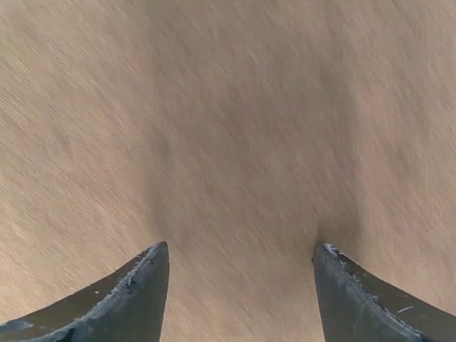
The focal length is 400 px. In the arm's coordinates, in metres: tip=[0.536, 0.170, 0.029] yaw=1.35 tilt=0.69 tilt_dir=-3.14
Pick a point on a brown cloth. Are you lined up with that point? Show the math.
Brown cloth: at (235, 109)
Where the gripper would land if it went straight down: (244, 231)
Error right in the picture ~ -0.003 m
Error up in the picture ~ 0.050 m
Picture right, in the arm's axes = (cos(yaw), sin(yaw)) = (cos(1.35), sin(1.35)) = (0.219, 0.976)
Picture up, in the arm's axes = (-sin(yaw), cos(yaw)) = (-0.976, 0.219)
Move = error right * picture right + error up * picture up = -0.003 * (0.219, 0.976) + 0.050 * (-0.976, 0.219) = (-0.049, 0.008) m
New position = tip + move = (0.536, 0.170) + (-0.049, 0.008) = (0.487, 0.178) m
Distance to move = sqrt((-0.049)**2 + 0.008**2) = 0.050 m
Lined up (within 0.02 m)? 0.050 >= 0.02, so no
